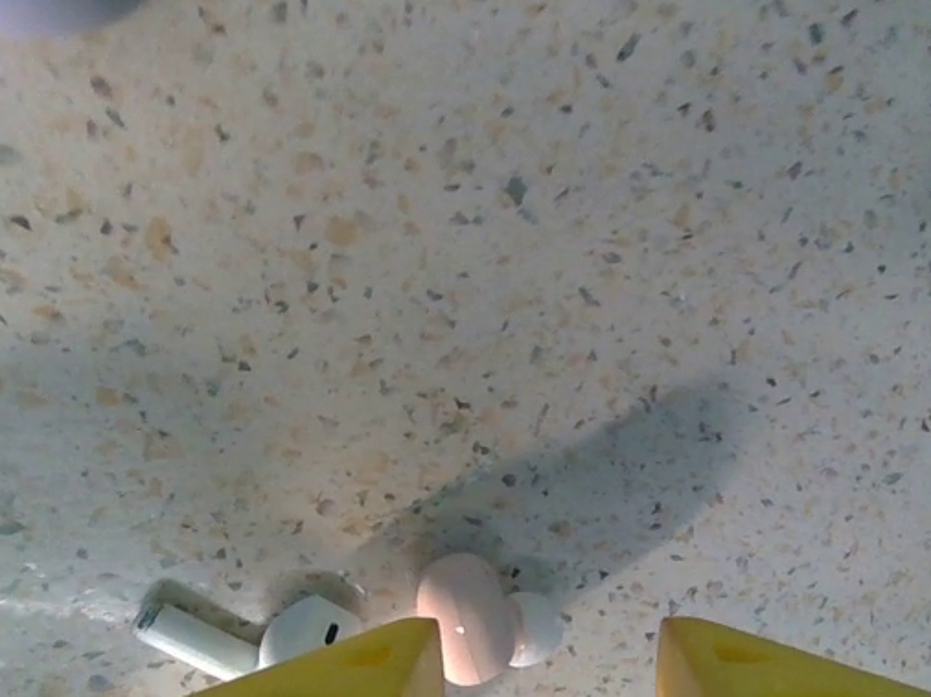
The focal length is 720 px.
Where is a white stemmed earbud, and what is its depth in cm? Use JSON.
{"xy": [490, 633], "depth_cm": 11.3}
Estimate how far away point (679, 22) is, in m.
0.11
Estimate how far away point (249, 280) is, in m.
0.10
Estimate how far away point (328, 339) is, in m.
0.11
